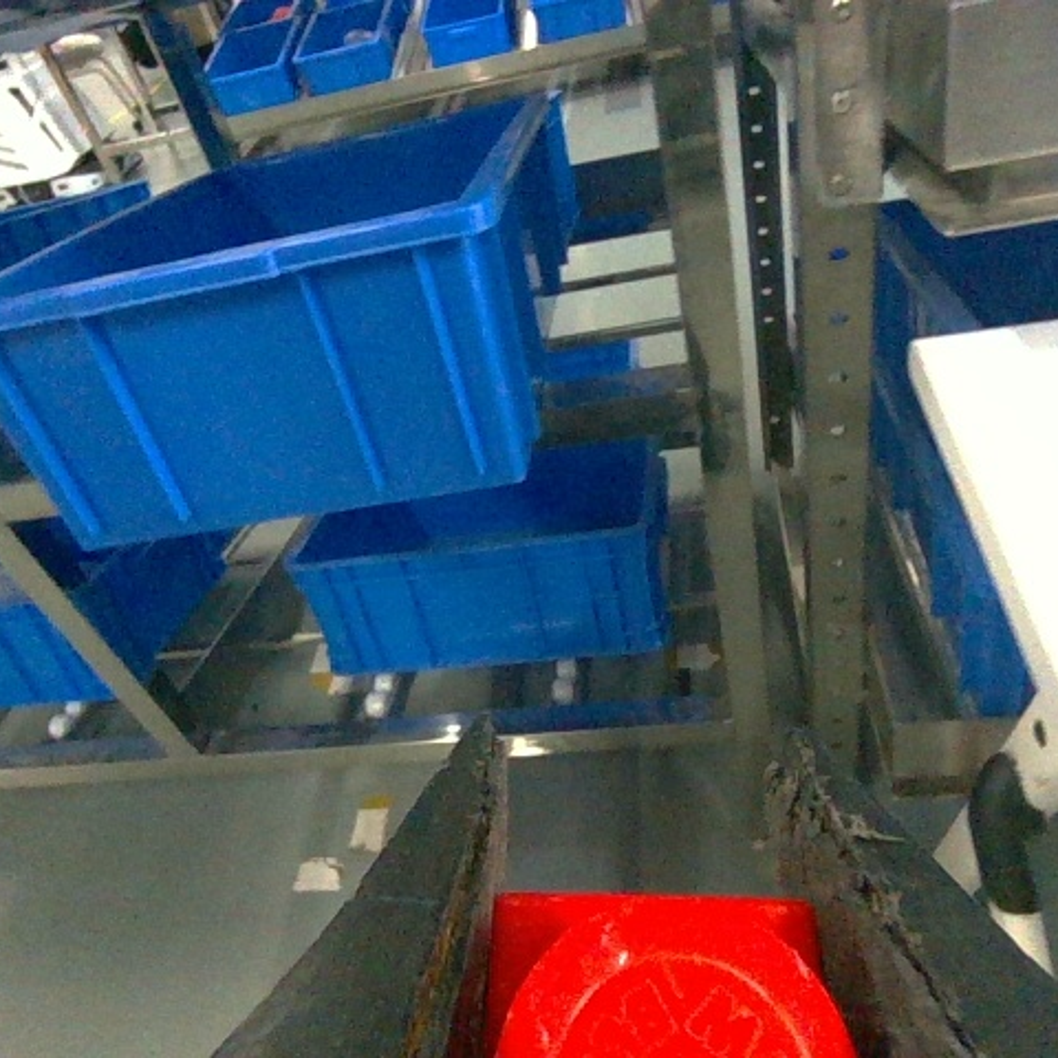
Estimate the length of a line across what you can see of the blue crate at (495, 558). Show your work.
Actual size ≈ 41.8 cm
Edges: (294, 575), (657, 545)
Size in pixels = √((657 - 294)² + (575 - 545)²) = 364 px
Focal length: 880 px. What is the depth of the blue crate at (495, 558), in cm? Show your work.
Depth = focal length · actual size / size in pixels = 880 · 41.8 / 364 = 101.1 cm
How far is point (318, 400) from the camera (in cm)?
52.2
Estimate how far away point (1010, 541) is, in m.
0.41
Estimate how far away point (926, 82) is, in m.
0.43
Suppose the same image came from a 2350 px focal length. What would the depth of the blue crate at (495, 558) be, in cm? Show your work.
Depth = focal length · actual size / size in pixels = 2350 · 41.8 / 364 = 269.9 cm
